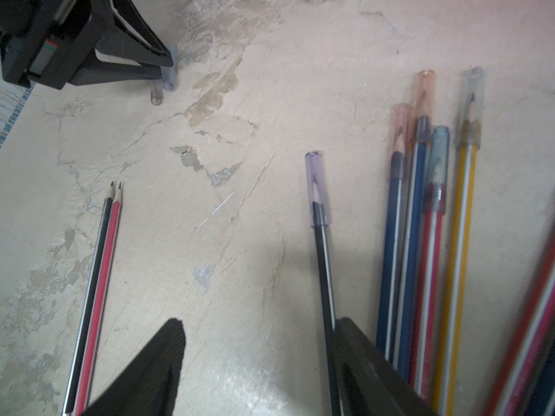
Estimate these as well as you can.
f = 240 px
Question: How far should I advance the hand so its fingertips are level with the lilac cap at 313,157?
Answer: Roughly 9.3cm.

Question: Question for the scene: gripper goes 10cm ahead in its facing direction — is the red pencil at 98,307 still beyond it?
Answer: No.

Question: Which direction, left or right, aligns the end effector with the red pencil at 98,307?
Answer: Left.

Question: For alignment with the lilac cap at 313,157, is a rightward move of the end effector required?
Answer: Yes.

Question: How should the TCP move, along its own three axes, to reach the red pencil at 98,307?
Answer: Left by 12.7cm, then down by 6.9cm, then forward by 7.2cm.

